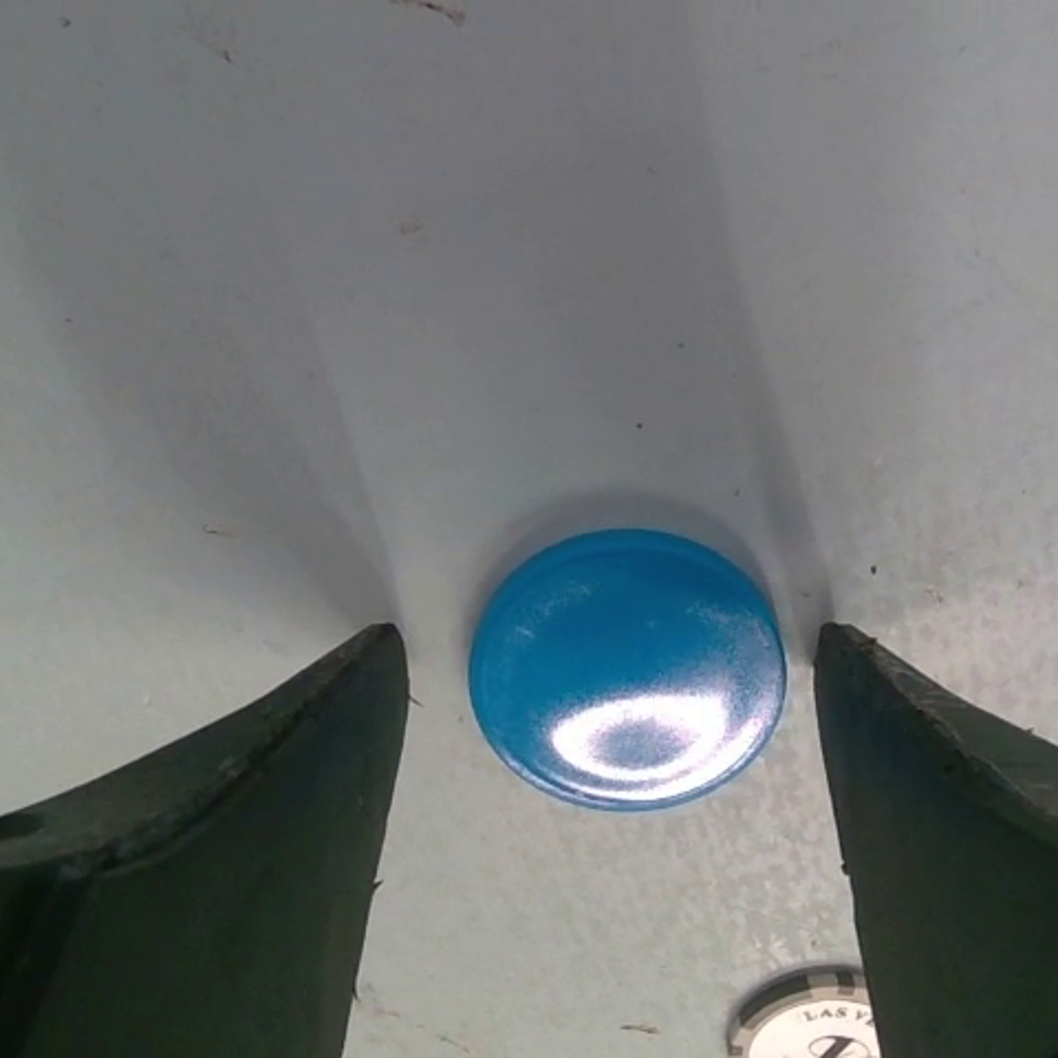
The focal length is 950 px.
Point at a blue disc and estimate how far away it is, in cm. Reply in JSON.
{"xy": [627, 668], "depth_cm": 14.4}
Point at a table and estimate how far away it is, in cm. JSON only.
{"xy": [12, 331], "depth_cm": 13.1}
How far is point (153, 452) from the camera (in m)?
0.14
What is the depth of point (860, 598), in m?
0.15
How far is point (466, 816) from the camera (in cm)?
16.7
